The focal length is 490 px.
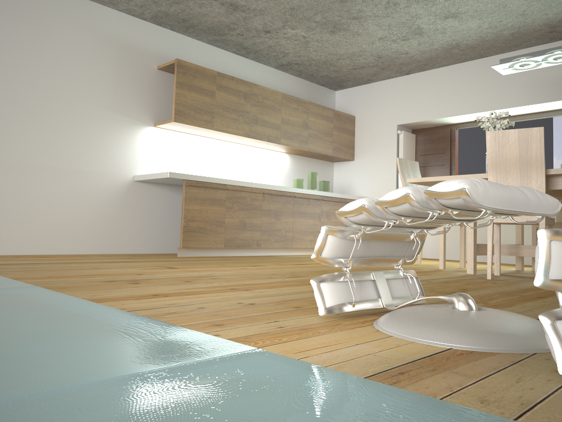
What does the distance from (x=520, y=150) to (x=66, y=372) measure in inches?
124

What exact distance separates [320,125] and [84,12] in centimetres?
318

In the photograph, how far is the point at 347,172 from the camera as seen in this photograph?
7.19 m

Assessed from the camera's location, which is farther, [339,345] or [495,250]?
[495,250]

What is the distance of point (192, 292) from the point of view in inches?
83.9

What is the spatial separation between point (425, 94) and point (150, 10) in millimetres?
3585

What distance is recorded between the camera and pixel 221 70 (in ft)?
19.2

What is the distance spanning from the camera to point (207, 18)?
5047 millimetres

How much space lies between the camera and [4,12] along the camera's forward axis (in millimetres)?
4175

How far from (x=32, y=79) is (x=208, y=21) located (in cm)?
183

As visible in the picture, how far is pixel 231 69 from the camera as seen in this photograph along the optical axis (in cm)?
599

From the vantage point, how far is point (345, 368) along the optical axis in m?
1.00

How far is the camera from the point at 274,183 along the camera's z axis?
645 cm

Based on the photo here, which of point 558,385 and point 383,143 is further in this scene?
point 383,143

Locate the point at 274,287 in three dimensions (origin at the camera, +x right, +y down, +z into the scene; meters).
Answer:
(-0.03, 0.45, 2.43)

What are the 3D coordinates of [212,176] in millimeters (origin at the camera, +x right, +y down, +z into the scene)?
(-810, -238, 5723)

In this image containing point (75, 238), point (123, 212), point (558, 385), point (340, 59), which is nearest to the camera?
point (558, 385)

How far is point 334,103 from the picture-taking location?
743 cm

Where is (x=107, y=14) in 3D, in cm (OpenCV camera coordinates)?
(-173, -181, 484)

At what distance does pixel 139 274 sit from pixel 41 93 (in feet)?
8.07

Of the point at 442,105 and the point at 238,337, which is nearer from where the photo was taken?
the point at 238,337

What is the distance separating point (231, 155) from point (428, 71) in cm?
281

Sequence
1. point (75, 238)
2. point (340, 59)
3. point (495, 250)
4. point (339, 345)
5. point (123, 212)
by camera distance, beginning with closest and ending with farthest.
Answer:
point (339, 345) → point (495, 250) → point (75, 238) → point (123, 212) → point (340, 59)
